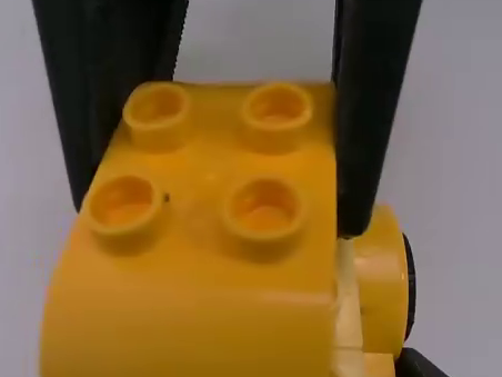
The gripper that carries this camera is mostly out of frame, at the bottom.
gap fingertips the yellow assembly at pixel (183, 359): 5.4cm.
